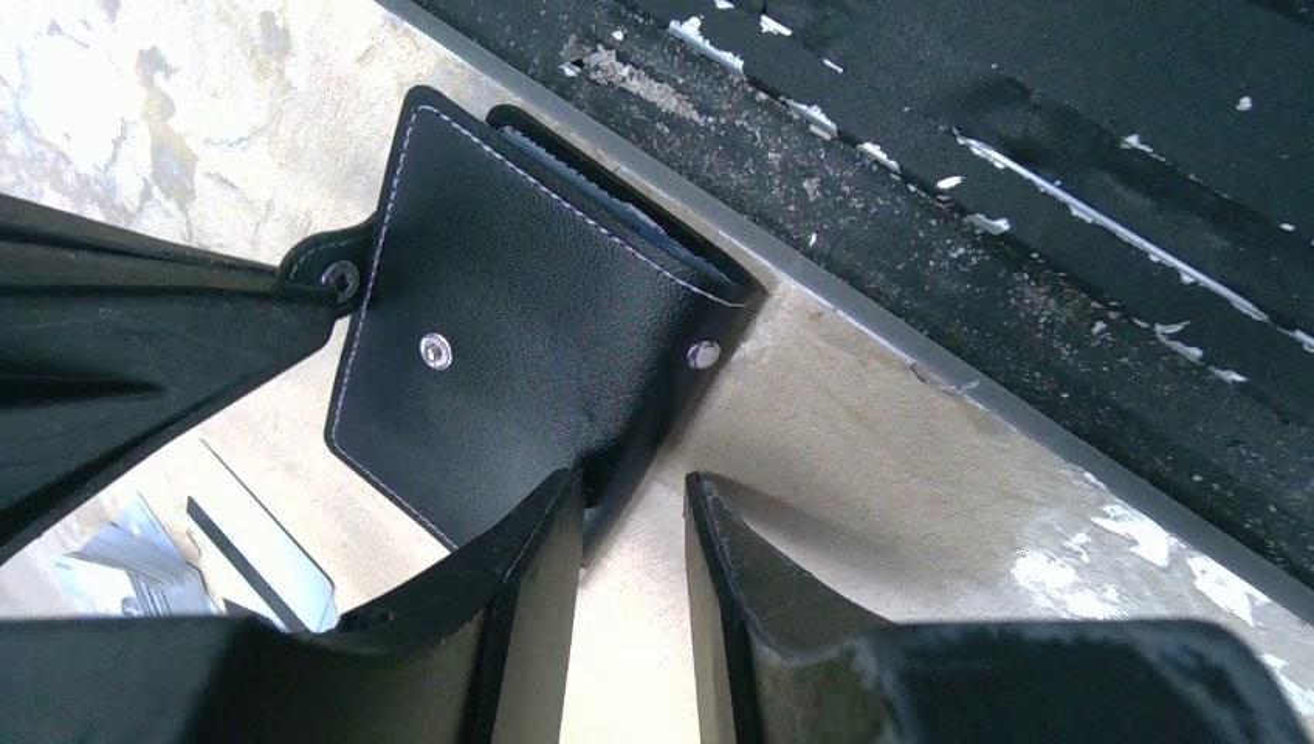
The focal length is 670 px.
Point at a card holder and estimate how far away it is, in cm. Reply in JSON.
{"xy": [549, 321], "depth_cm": 13.8}
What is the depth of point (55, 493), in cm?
12.3
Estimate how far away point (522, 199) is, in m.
0.132
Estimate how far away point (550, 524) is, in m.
0.107
